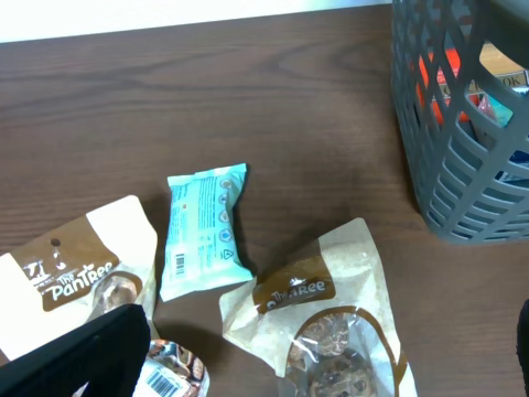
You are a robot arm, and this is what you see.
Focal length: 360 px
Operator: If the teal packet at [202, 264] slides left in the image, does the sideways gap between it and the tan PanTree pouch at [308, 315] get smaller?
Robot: no
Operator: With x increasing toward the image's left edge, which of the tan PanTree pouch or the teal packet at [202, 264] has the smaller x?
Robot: the tan PanTree pouch
